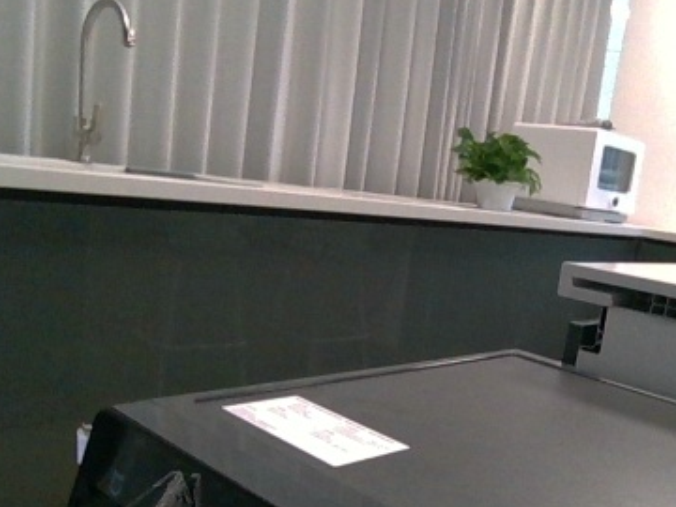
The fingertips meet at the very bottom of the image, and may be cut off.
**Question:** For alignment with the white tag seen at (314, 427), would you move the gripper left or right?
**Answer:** left

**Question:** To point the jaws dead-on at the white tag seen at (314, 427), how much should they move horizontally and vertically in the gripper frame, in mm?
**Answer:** left 87 millimetres; down 259 millimetres

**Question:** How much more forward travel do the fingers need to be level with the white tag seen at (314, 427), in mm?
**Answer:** approximately 339 millimetres

